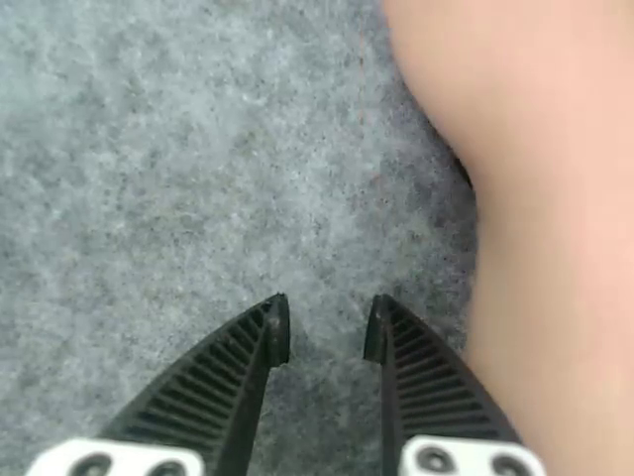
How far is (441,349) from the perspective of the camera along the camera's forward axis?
105mm

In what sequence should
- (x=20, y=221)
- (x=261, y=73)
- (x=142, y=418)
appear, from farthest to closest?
(x=261, y=73)
(x=20, y=221)
(x=142, y=418)

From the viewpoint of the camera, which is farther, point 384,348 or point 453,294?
point 453,294

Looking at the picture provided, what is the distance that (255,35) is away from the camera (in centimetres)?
12.9

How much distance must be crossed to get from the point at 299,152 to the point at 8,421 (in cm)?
10.1

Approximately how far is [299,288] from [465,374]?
0.172 feet

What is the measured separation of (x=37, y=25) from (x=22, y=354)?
81mm

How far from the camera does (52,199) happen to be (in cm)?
11.1

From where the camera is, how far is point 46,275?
110 millimetres

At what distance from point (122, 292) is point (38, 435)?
1.53 inches

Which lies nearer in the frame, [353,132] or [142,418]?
[142,418]

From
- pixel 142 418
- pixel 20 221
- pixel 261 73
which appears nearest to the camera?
pixel 142 418

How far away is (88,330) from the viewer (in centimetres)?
11.2

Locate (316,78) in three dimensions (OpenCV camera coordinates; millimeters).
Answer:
(-4, -48, 134)

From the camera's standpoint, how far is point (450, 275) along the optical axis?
0.146m

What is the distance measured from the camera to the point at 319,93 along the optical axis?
135 mm

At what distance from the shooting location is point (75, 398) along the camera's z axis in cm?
11.1

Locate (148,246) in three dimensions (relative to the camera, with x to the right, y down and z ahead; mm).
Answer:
(-47, 2, 118)

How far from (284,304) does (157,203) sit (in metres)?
0.043

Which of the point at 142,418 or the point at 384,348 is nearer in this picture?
the point at 142,418

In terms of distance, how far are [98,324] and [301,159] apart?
7.0 centimetres

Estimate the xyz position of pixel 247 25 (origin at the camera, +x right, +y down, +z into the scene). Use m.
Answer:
(-0.023, -0.061, 0.128)

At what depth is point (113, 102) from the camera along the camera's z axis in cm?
11.6
